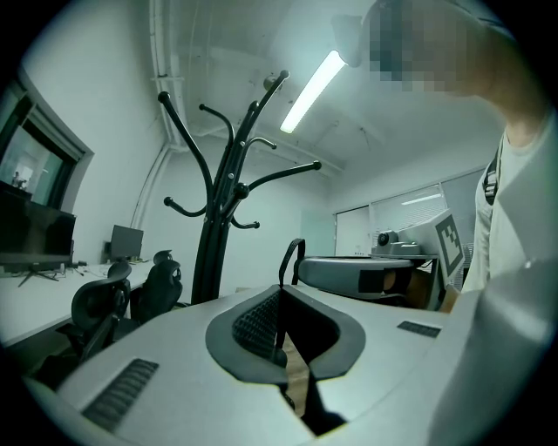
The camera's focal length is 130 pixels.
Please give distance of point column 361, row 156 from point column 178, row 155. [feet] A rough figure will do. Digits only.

13

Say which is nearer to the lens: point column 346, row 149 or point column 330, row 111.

point column 330, row 111

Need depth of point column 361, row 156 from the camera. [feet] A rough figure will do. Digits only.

9

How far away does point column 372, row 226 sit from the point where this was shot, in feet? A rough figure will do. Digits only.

7

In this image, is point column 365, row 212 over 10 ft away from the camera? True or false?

false

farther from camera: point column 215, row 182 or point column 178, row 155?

point column 178, row 155

